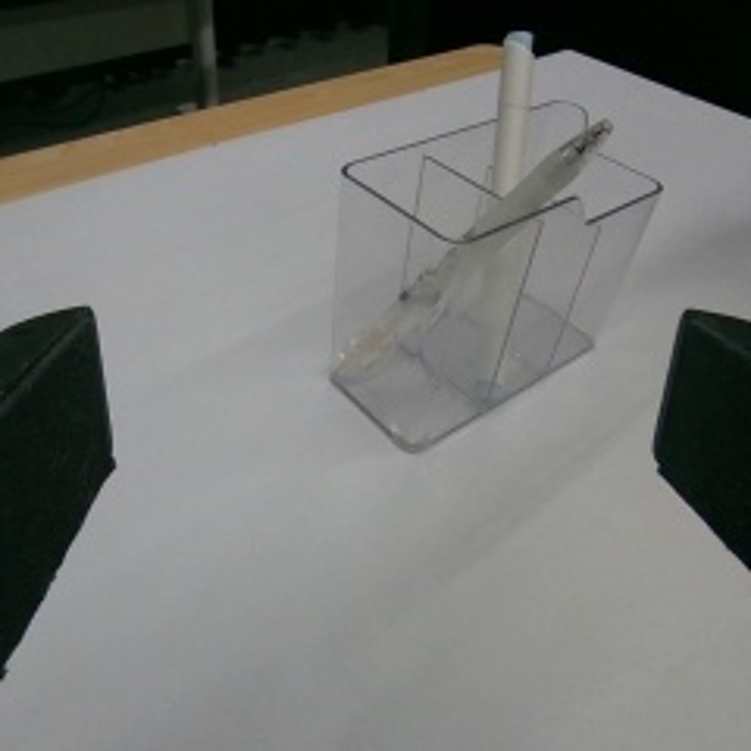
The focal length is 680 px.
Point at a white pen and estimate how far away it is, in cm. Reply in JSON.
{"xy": [442, 283], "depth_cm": 22.4}
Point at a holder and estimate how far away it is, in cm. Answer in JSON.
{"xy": [517, 326], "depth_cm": 26.7}
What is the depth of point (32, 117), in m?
1.988
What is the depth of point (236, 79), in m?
2.256
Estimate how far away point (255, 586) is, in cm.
23.4
